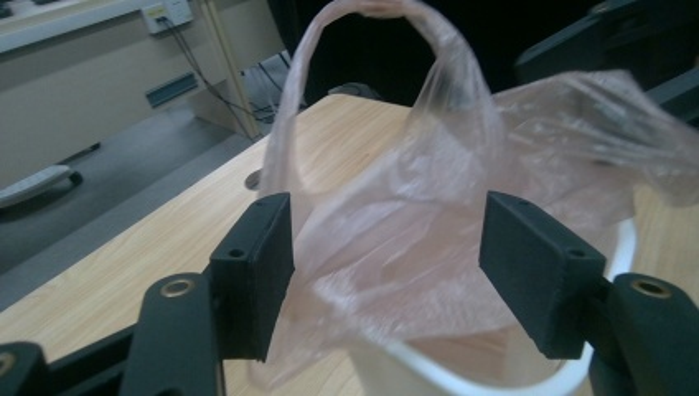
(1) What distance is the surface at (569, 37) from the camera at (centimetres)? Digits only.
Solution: 16.8
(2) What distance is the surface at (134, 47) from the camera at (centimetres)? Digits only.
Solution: 127.9
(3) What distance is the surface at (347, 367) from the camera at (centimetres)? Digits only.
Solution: 28.0
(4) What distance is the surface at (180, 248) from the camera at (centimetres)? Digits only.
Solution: 41.3
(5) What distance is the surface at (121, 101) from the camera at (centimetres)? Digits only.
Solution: 131.8
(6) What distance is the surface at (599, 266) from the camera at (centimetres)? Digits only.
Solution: 6.8
